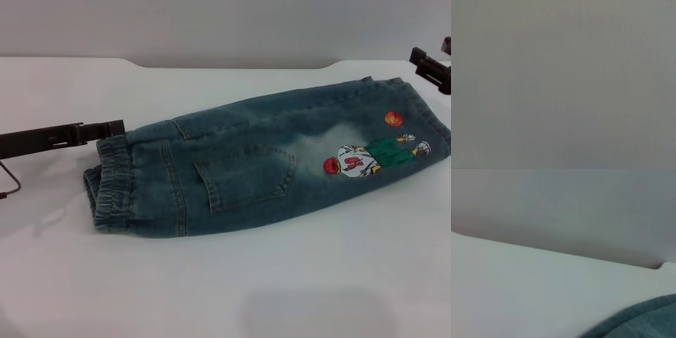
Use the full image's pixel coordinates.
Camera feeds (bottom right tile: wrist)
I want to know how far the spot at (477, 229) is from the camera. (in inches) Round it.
~16 in
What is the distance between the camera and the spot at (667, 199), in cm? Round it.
~47 cm
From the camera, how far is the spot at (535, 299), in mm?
~359 mm
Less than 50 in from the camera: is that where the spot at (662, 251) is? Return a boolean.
true
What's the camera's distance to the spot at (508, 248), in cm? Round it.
~39 cm
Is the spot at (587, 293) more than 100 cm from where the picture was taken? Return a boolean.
false
